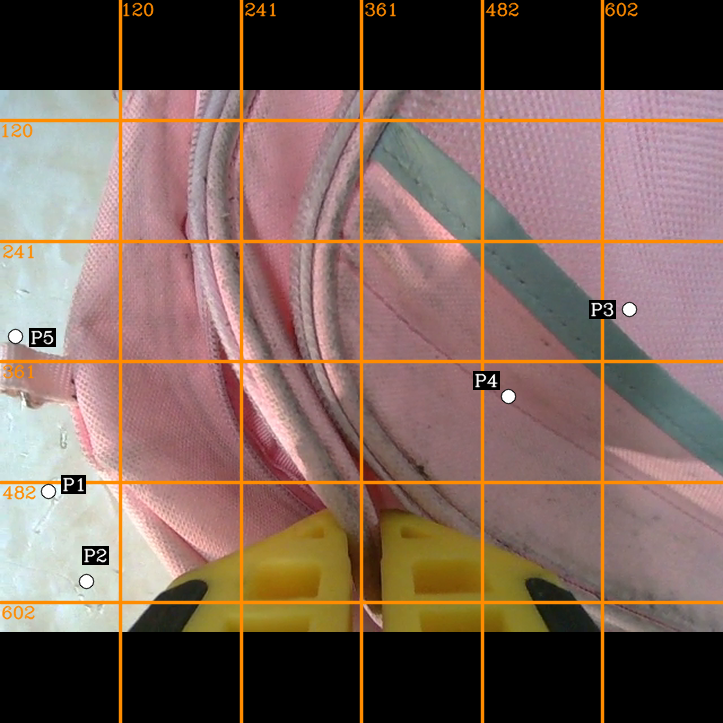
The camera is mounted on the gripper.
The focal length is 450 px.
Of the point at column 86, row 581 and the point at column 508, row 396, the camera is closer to the point at column 508, row 396.
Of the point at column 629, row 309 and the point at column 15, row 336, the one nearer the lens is the point at column 629, row 309.
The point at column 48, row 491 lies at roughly 15 cm from the camera.
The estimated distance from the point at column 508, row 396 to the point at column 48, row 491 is 15 cm.
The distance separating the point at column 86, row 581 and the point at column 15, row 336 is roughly 9 cm.
